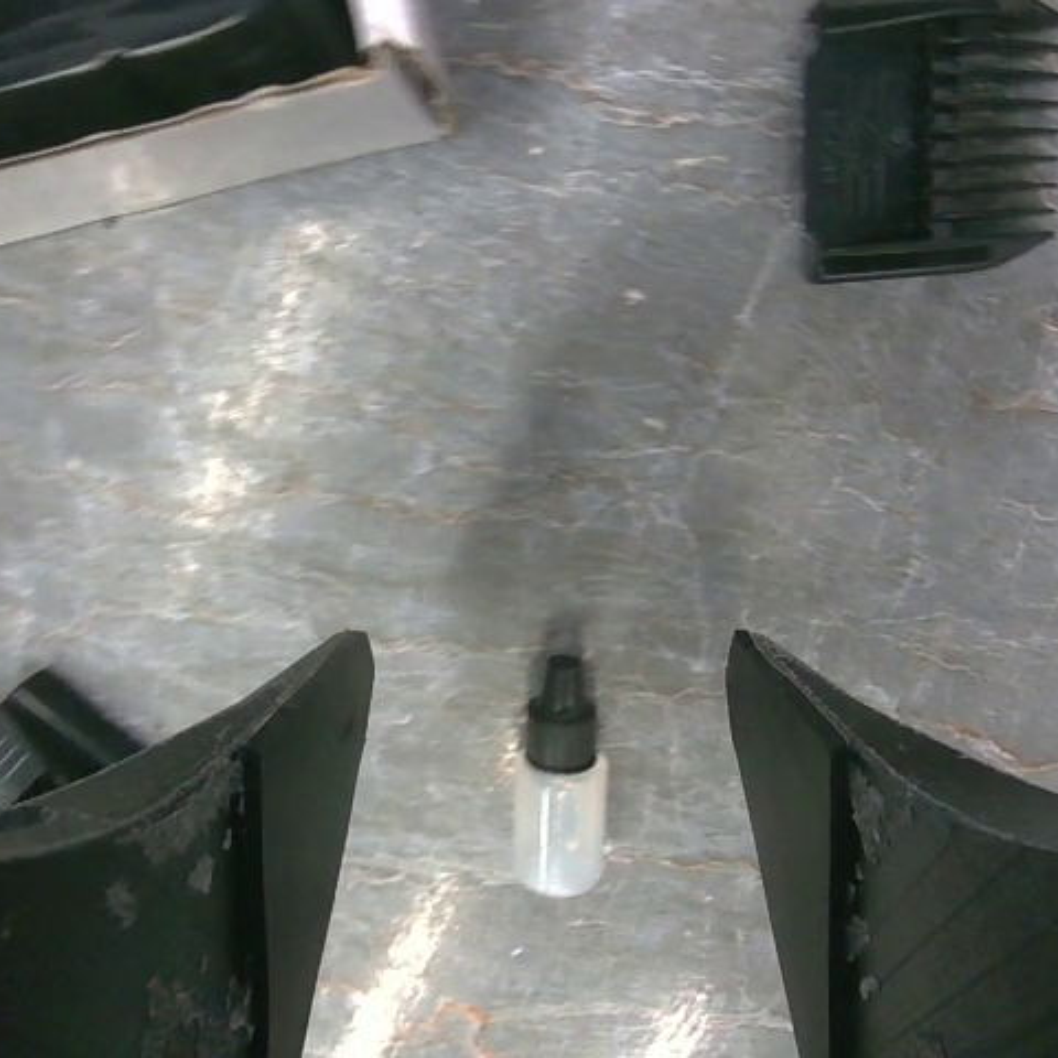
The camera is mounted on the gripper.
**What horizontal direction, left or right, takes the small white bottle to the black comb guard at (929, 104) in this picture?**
Right.

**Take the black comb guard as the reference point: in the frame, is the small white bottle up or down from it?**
Down.

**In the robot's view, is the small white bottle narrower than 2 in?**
Yep.

